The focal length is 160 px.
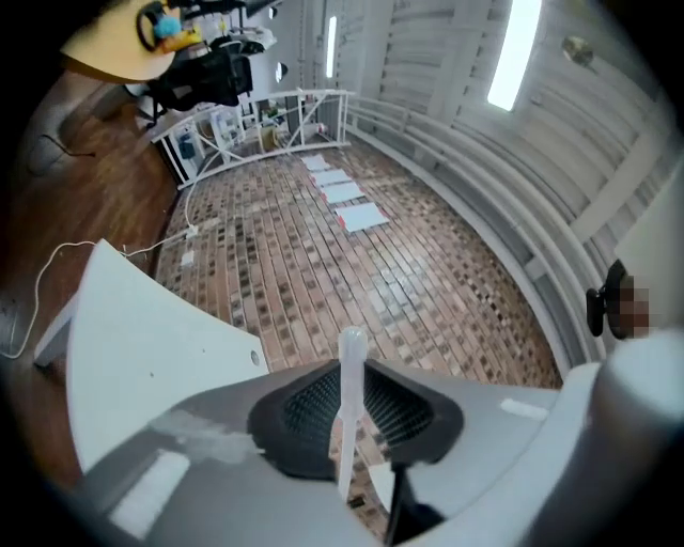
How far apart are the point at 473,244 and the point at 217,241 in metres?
1.74

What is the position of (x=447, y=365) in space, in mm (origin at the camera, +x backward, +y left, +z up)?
(-600, -448, -387)

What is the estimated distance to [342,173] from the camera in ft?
4.20

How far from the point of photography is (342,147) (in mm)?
1634

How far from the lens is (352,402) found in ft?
0.33

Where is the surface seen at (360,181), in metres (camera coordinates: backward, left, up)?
(-1.240, -0.122, 0.825)

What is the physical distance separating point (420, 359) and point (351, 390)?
657mm

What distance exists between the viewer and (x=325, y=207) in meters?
1.02

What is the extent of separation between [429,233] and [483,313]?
60.0cm

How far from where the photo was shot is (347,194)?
3.658ft

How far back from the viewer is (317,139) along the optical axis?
64.92 inches

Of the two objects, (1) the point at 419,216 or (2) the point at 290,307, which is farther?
(1) the point at 419,216

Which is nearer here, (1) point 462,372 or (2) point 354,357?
(2) point 354,357

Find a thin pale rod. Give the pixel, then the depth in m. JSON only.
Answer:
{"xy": [352, 358], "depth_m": 0.102}

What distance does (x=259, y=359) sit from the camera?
1.686 feet

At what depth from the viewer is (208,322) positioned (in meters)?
0.31

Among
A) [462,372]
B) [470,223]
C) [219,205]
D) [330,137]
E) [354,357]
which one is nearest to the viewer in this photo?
[354,357]

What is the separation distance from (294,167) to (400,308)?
1.51m
